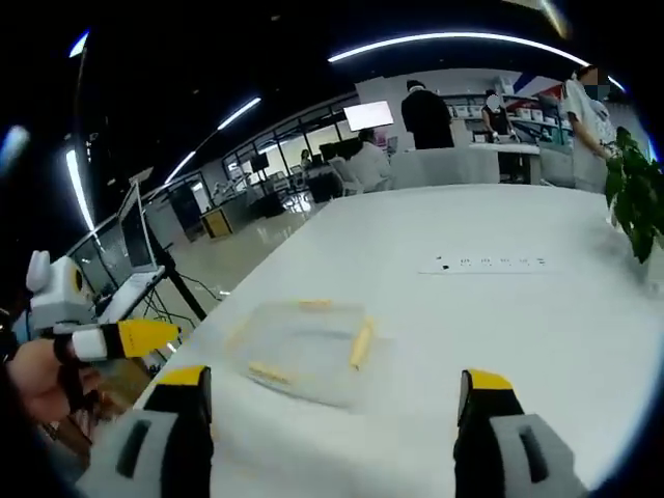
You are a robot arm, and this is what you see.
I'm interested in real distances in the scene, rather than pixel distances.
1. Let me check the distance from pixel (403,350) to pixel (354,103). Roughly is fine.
about 5.7 m
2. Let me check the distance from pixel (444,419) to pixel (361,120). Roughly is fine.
about 2.9 m
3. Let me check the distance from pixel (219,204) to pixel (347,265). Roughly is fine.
about 4.9 m
